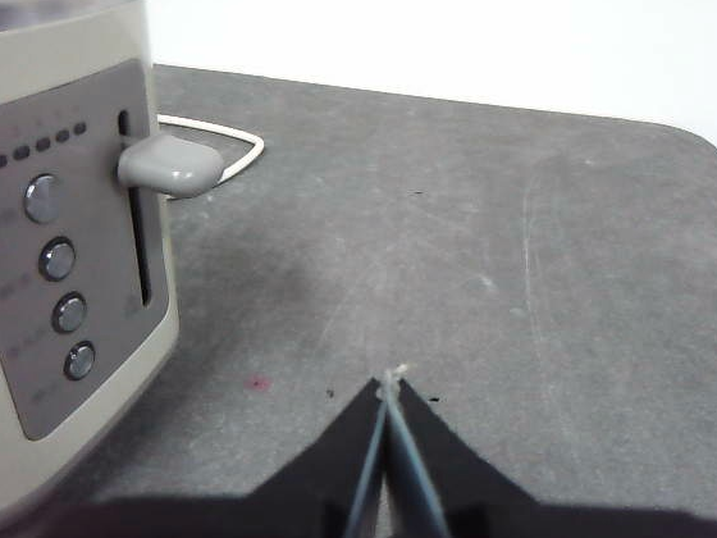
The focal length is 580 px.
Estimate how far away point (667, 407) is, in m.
0.308
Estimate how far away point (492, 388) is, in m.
0.303
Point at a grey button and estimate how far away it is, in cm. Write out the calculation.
Position in the image: (44, 192)
Edges: (42, 174), (42, 223)
Size in the image = 223 - 174 = 49 px
Physical size ~ 1.4 cm
Depth = focal length * physical size / size in the image = 580 * 1.4 / 49 = 16.6 cm
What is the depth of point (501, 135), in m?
0.638
